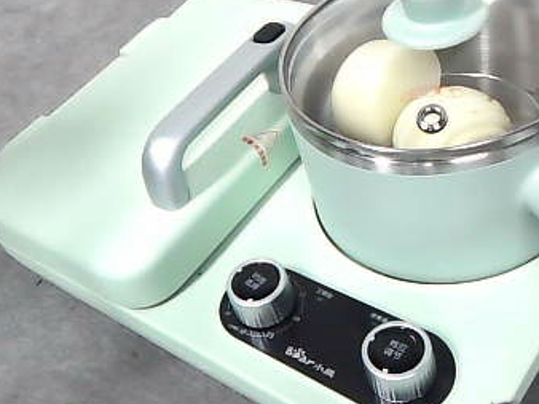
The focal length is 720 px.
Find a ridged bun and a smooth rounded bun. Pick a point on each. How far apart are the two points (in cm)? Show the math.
Ridged bun: at (452, 117), depth: about 35.0 cm
Smooth rounded bun: at (383, 87), depth: about 37.8 cm
Gap in the image plane: about 3.6 cm
Depth gap = 37.8 - 35.0 = 2.8 cm
Straight-line distance = sqrt(gap in the image plane^2 + depth gap^2) = sqrt(3.6^2 + 2.8^2) = 4.6 cm
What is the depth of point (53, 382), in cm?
45.7
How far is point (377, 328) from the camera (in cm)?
34.0
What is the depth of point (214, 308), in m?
0.39
